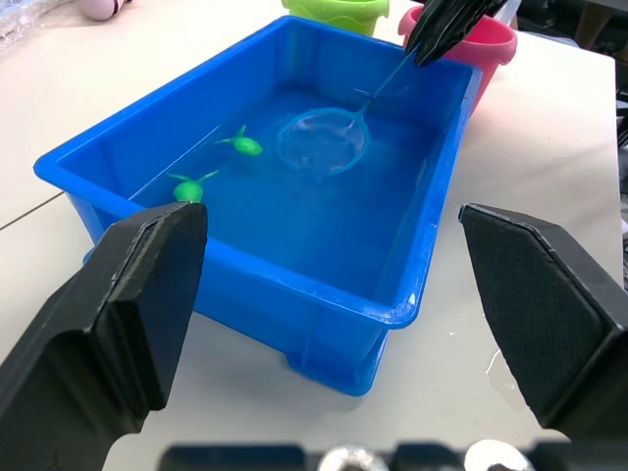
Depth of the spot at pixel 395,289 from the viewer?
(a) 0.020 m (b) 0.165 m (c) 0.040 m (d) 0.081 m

b

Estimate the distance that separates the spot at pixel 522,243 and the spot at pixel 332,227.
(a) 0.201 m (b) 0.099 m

a

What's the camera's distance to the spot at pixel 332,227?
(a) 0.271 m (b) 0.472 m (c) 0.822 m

a

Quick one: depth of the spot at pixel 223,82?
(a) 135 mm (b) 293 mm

b

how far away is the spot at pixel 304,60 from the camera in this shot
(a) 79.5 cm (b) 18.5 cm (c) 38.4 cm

c

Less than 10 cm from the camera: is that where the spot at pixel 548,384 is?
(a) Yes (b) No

a

